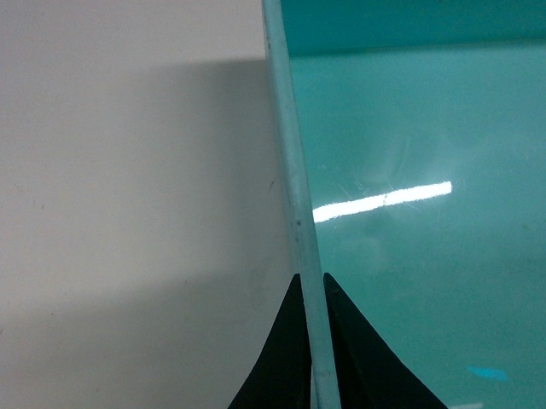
I want to know how far point x=328, y=166 is from the camera. Give it in inches. 6.4 in.
I want to know how far the white desk seen at x=129, y=214 is from the camera. Give it in inches. 6.5 in.
I want to know how far point x=101, y=117 is from the camera. Give it in inches. 6.8 in.
I want to know how far point x=490, y=98 is from the camera. Give it in inches. 7.1 in.
I want to know how far point x=127, y=233 is from the camera. Give it in inches. 6.4 in.
I want to know how far point x=252, y=390 is from the camera. Give it in inches. 2.5 in.
What is the Euclidean distance between point x=101, y=117 and the white desk seen at x=129, y=214? Give it in inches. 2.1 in.
Estimate how far from the lens point x=42, y=209 is. Give it in inches. 6.3 in.
